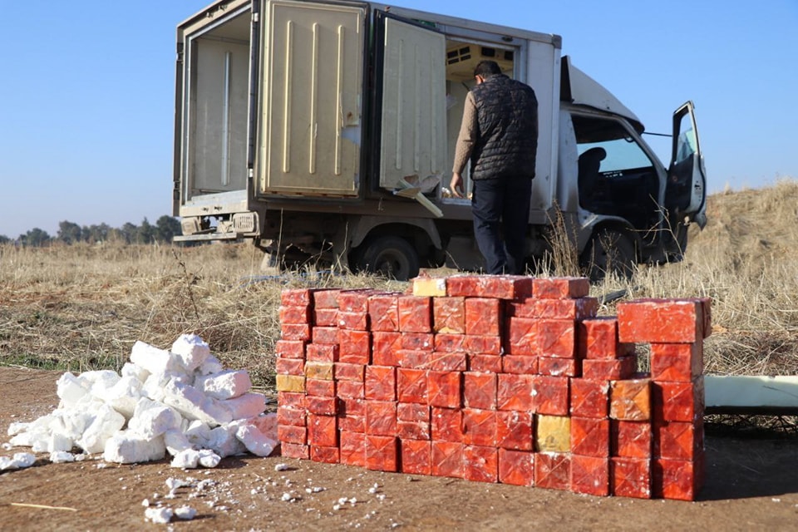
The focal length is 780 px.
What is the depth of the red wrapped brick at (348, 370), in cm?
366.0
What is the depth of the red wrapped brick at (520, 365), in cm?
328.1
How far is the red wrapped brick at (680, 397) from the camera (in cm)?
305.3
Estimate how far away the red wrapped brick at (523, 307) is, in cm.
330.5
